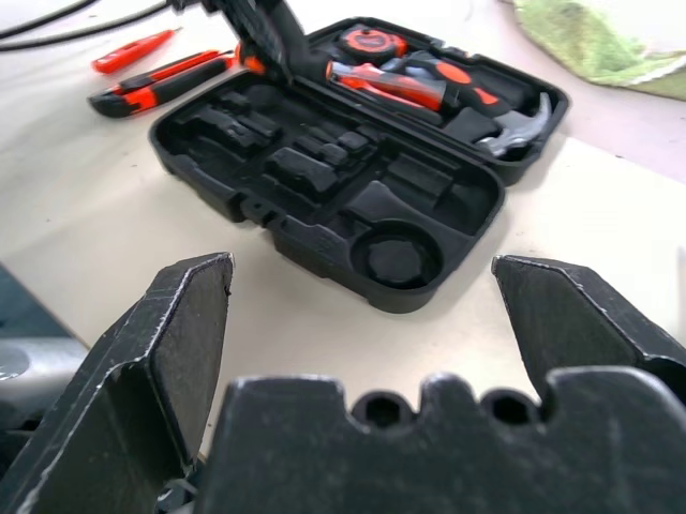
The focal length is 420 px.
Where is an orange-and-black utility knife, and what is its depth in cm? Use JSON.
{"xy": [144, 91], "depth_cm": 35.8}
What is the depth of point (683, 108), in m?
0.374
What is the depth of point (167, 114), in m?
0.328
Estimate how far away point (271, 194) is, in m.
0.292
